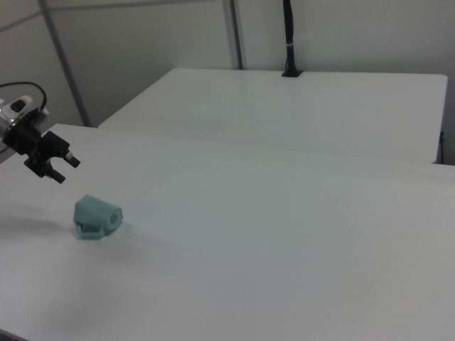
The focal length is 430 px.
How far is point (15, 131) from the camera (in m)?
1.02
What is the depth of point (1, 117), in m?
1.01
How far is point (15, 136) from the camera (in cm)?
102.5
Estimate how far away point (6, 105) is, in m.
1.03
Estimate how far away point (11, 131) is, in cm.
102.9
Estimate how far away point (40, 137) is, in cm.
105.2
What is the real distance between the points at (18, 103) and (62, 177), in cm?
21.9
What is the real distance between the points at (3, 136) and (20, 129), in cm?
4.5
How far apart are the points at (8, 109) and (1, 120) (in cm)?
3.1
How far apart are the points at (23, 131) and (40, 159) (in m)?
0.09
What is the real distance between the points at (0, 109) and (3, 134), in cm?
6.0
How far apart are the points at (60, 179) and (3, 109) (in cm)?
22.0
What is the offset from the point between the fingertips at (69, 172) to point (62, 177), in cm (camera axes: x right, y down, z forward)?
-2.9, 1.5, 2.8
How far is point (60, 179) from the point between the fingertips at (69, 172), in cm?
4.4
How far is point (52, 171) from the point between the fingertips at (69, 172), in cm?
5.4
